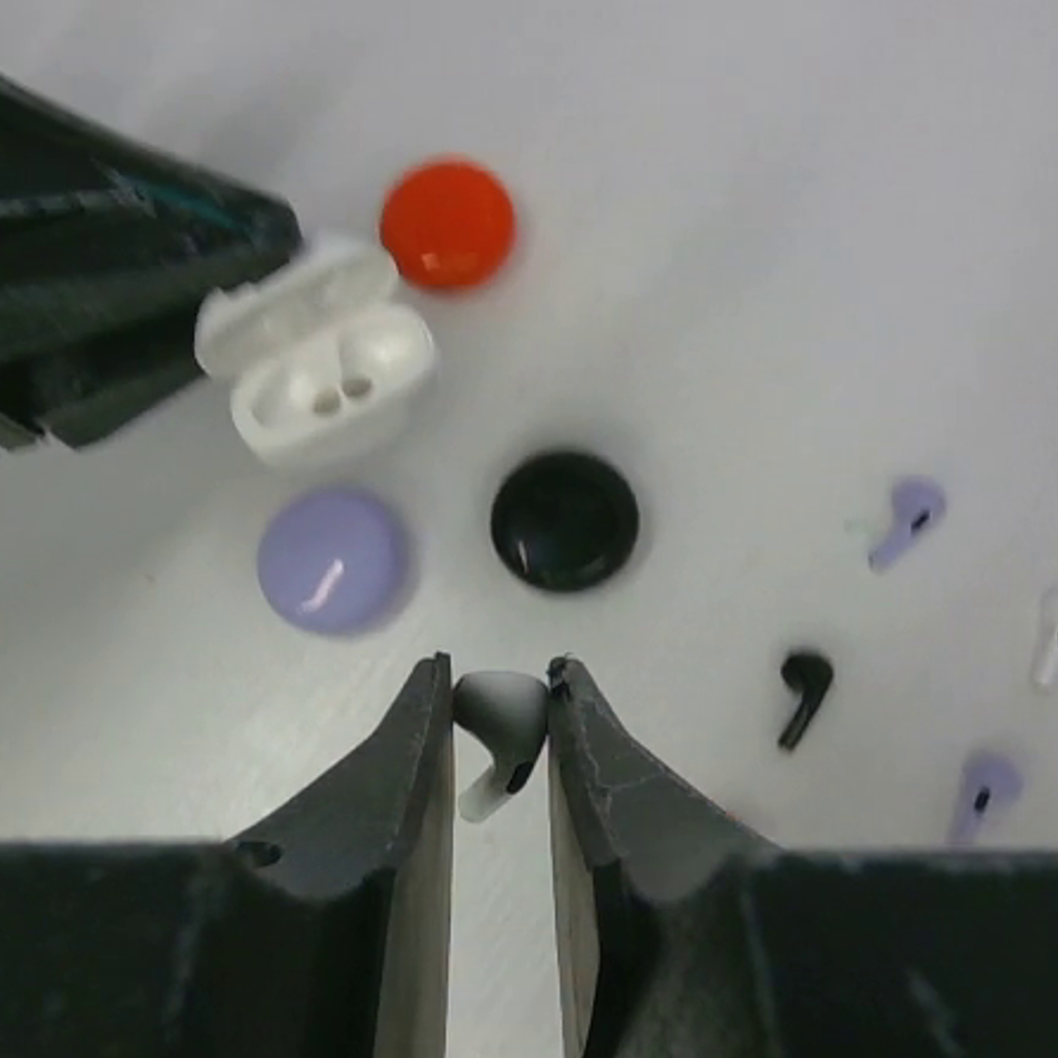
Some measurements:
Input: The black round disc is fixed in place. Closer to the camera or farther from it: which way does the white oval charging case at <323, 361> have to go to reach it?
Output: Farther.
Input: Which way along the image's horizontal axis does the black round disc need to go to meet the white oval charging case at <323, 361>? Reply with left or right.
Output: Left.
Input: Is the white oval charging case at <323, 361> over 7 cm across?
Output: No.
Input: Is the black round disc less than 2 cm wide from edge to edge?
Output: No.
